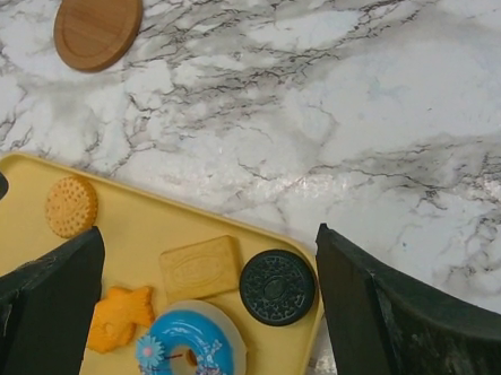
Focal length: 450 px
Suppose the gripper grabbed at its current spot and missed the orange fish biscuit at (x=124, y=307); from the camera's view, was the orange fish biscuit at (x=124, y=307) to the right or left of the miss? Left.
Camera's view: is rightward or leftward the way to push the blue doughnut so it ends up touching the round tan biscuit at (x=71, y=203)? Leftward.
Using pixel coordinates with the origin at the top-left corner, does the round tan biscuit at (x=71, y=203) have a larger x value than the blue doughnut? No.
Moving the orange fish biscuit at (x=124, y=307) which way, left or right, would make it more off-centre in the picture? Left.
